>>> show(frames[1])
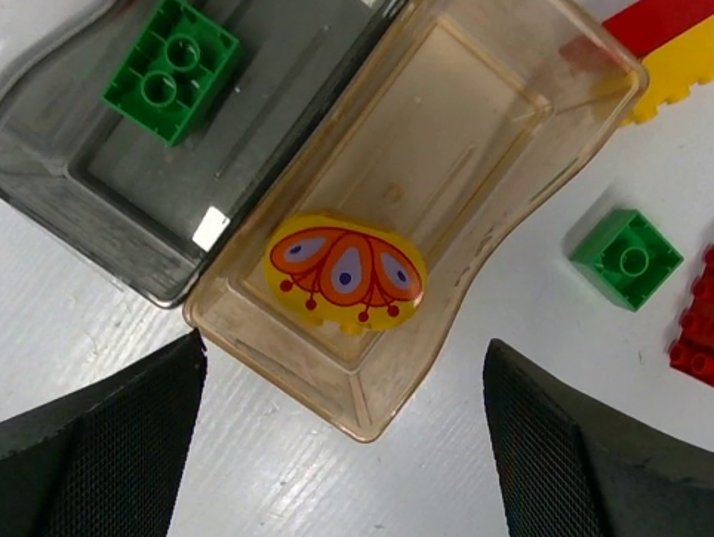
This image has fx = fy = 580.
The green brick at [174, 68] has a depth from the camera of 22.0 centimetres.
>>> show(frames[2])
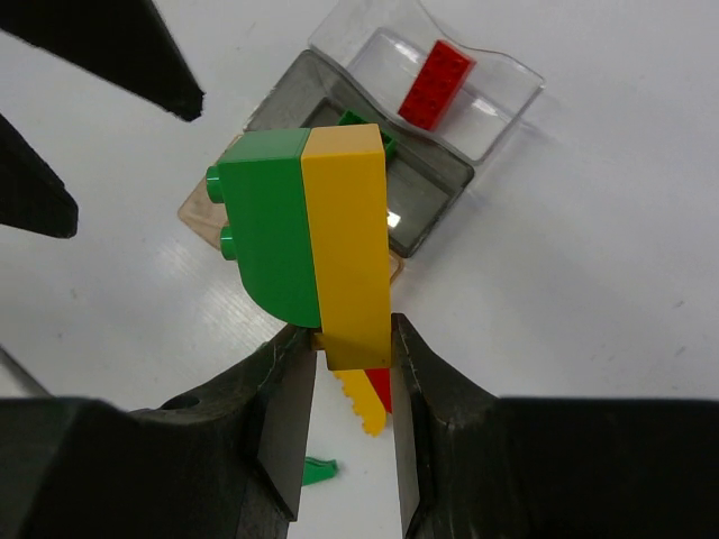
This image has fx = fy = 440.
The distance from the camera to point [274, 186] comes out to 10.3 centimetres.
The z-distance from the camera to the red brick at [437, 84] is 33.8 centimetres.
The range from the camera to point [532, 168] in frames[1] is 23.4 centimetres.
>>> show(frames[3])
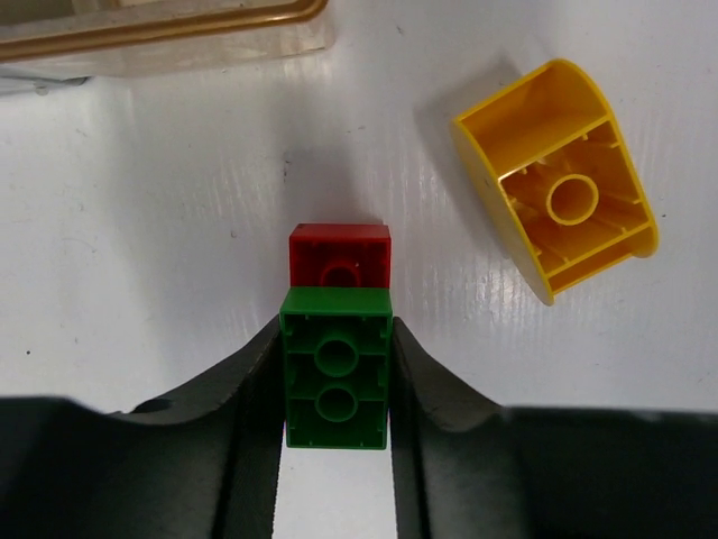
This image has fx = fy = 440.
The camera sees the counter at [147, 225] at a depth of 15.9 centimetres.
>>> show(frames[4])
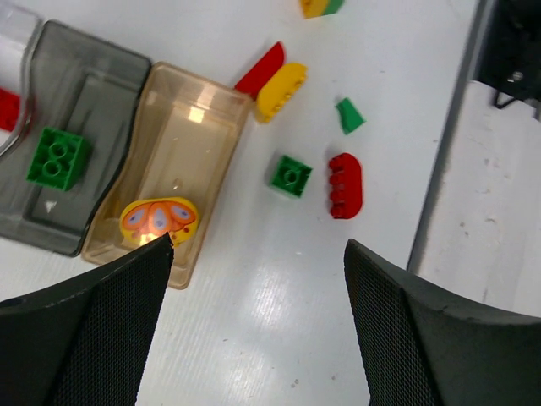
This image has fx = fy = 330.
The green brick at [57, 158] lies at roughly 27.8 centimetres from the camera.
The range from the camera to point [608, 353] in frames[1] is 27.3 centimetres.
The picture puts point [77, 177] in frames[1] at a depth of 24.2 centimetres.
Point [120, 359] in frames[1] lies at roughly 25.5 centimetres from the camera.
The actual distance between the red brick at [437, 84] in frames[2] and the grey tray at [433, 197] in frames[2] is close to 8.8 centimetres.
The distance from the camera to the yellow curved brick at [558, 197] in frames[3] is 12.0 centimetres.
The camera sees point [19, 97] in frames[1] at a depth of 18.4 centimetres.
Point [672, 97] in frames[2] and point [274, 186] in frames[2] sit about 39.1 centimetres from each other.
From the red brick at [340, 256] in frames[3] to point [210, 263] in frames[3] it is 5.5 centimetres.
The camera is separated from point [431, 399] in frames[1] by 26.9 centimetres.
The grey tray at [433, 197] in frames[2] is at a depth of 37.4 centimetres.
